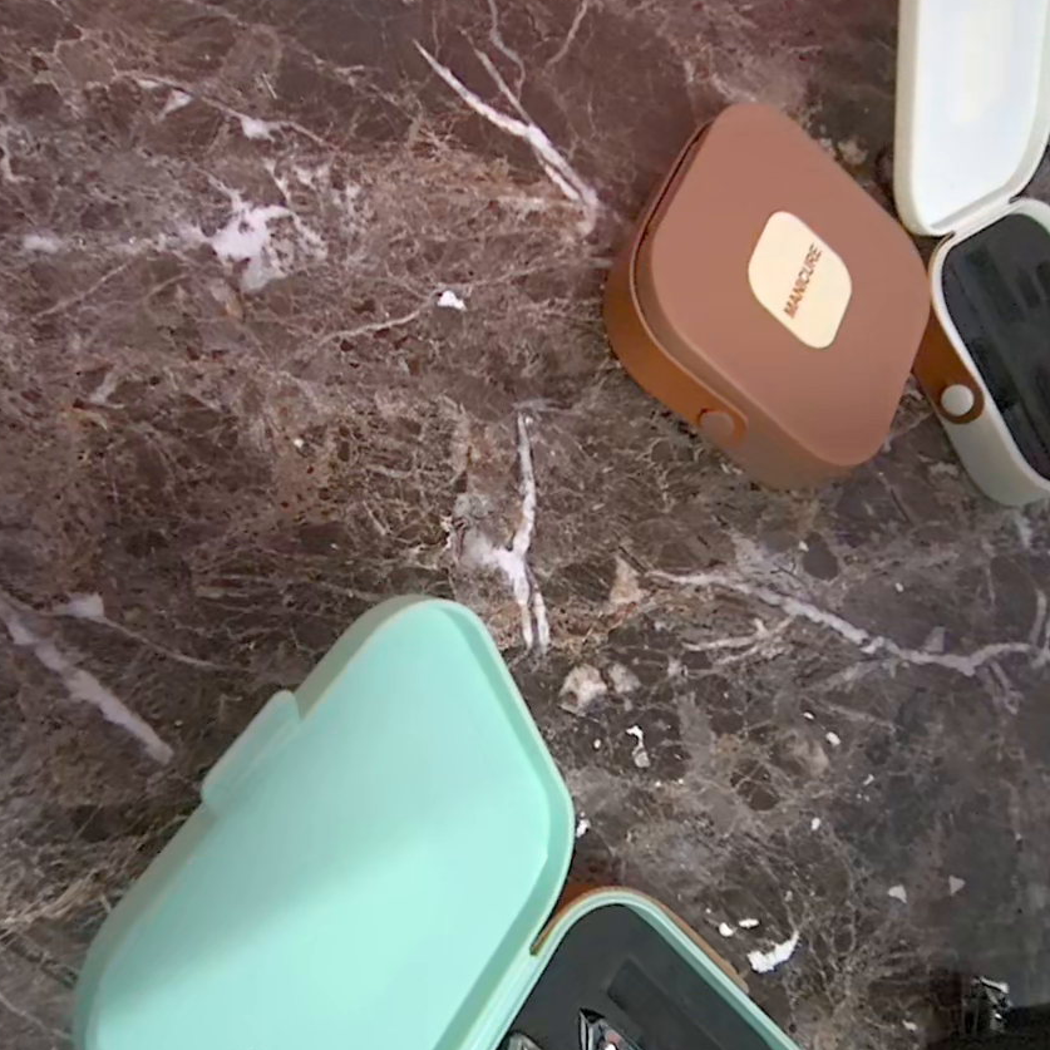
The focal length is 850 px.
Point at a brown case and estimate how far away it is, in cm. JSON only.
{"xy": [764, 321], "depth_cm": 28.0}
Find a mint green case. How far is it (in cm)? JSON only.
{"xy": [330, 938], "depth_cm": 17.6}
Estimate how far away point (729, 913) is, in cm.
26.7
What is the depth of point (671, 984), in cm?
24.0
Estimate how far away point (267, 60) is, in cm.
26.1
